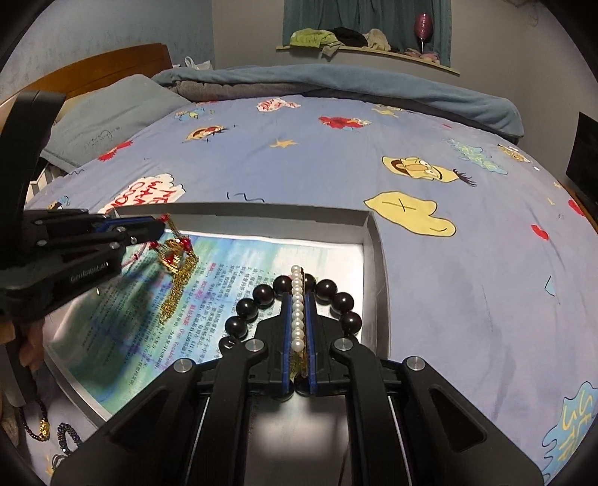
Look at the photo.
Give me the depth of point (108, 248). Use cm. About 10.0 centimetres from the camera.
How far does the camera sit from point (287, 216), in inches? Roughly 7.3 inches.
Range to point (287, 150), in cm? Close to 37.0 centimetres.
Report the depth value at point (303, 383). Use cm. It's 10.6 centimetres away.
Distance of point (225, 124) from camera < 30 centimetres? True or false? false
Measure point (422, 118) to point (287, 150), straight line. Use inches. ~22.1 inches
